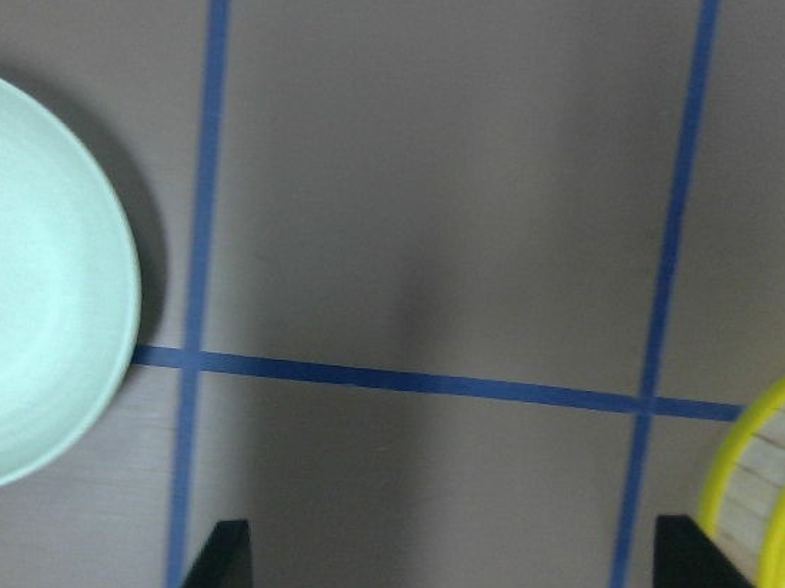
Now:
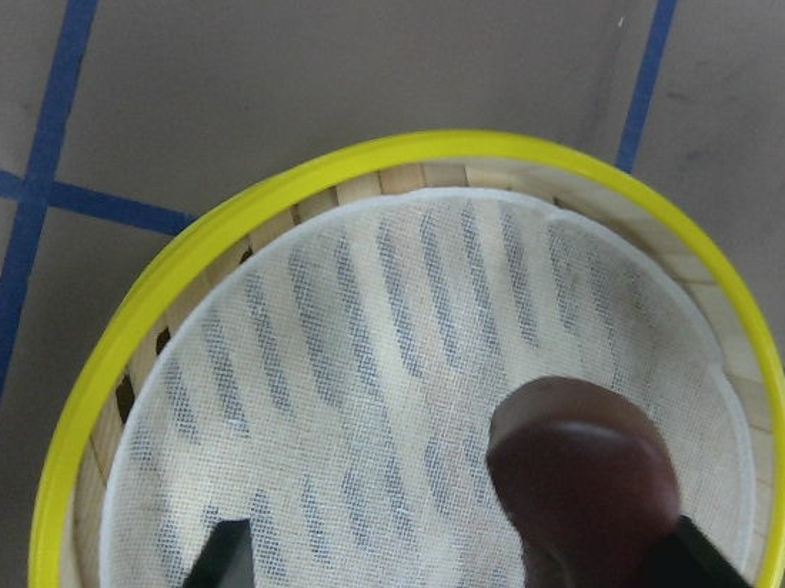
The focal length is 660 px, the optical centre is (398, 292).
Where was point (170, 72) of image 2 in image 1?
[725, 307]
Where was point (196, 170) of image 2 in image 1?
[745, 373]
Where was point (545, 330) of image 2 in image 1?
out of view
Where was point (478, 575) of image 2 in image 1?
out of view
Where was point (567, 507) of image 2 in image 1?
out of view
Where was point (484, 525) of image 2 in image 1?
out of view
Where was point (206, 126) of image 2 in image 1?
[750, 341]
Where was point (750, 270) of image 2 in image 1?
out of view
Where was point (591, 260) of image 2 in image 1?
out of view
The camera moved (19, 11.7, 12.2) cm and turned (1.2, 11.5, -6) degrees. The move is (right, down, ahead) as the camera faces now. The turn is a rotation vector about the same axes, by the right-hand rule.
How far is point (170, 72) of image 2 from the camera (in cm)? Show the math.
In image 1: (725, 307)
Lens distortion: small
With the camera's turn undone = (725, 307) rotated by (-1.2, -11.5, 6) degrees = (570, 344)
Parallax in x = 570 − 170 = 400 px
Pixels from centre = 570 − 398 = 172 px
Depth = (focal length × move right − pixels from centre × move ahead) / parallax = (660 × 19 − 172 × 12.2) / 400 = (12540 − 2098.4) / 400 = 10441.6 / 400 = 26.1 cm
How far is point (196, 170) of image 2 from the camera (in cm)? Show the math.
In image 1: (745, 373)
Lens distortion: small
With the camera's turn undone = (745, 373) rotated by (-1.2, -11.5, 6) degrees = (581, 407)
Parallax in x = 581 − 196 = 385 px
Pixels from centre = 581 − 398 = 183 px
Depth = (focal length × move right − pixels from centre × move ahead) / parallax = (660 × 19 − 183 × 12.2) / 385 = (12540 − 2232.6) / 385 = 10307.4 / 385 = 26.8 cm
